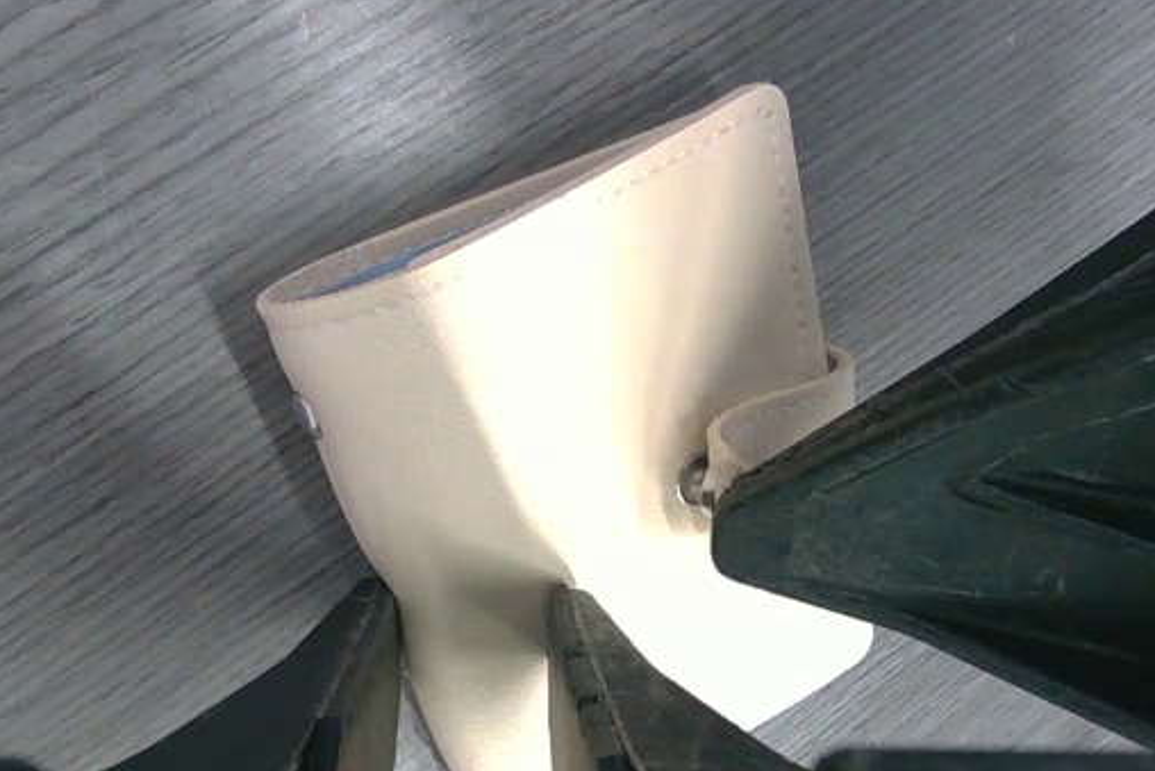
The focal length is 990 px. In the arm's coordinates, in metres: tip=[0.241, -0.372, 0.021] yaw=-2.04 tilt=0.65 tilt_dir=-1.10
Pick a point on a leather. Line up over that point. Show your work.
Leather: at (560, 340)
Where the gripper would land: (463, 605)
Gap right in the picture ≈ 0.007 m
Gap up in the picture ≈ 0.043 m
Picture right, in the arm's axes = (cos(yaw), sin(yaw)) = (cos(-2.04), sin(-2.04)) = (-0.452, -0.892)
Picture up, in the arm's axes = (-sin(yaw), cos(yaw)) = (0.892, -0.452)
Move = gap right · picture right + gap up · picture up = 0.007 · (-0.452, -0.892) + 0.043 · (0.892, -0.452) = (0.035, -0.026) m
Target = tip + move = (0.241, -0.372) + (0.035, -0.026) = (0.276, -0.398) m
Distance to move = √(0.035² + (-0.026)²) = 0.044 m
Lined up to begin with (within 0.02 m)? 0.044 ≥ 0.02, so no
